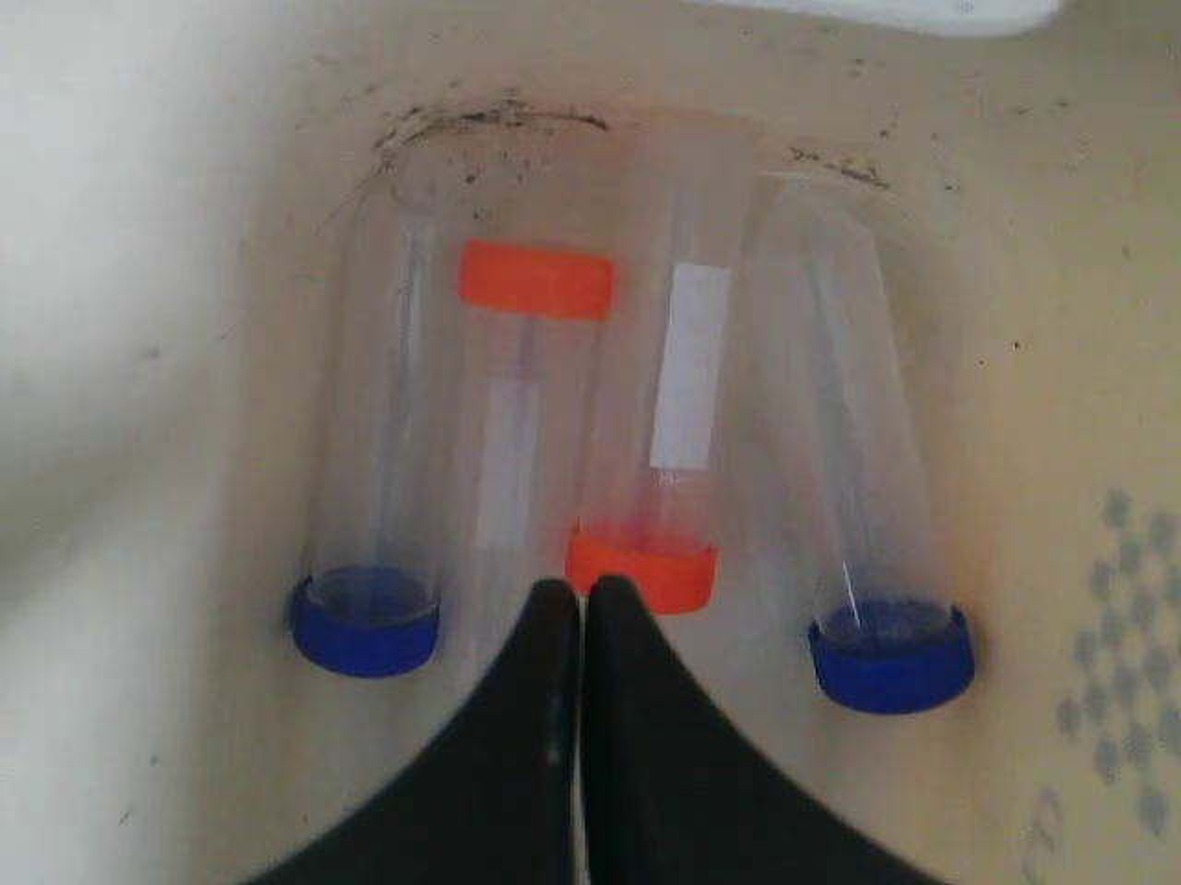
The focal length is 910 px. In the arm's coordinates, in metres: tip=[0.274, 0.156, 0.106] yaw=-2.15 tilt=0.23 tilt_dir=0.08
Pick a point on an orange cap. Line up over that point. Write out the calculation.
Orange cap: at (560, 284)
Going straight down, the gripper lands at: (635, 478)
Error right in the picture: about -0.018 m
Error up in the picture: about 0.043 m
Picture right, in the arm's axes = (cos(yaw), sin(yaw)) = (cos(-2.15), sin(-2.15)) = (-0.547, -0.837)
Picture up, in the arm's axes = (-sin(yaw), cos(yaw)) = (0.837, -0.547)
Move = error right * picture right + error up * picture up = -0.018 * (-0.547, -0.837) + 0.043 * (0.837, -0.547) = (0.046, -0.008) m
Target = tip + move = (0.274, 0.156) + (0.046, -0.008) = (0.320, 0.148) m
Length of the move = sqrt(0.046^2 + (-0.008)^2) = 0.047 m
Lined up before moving (within 0.02 m)? 0.047 >= 0.02, so no
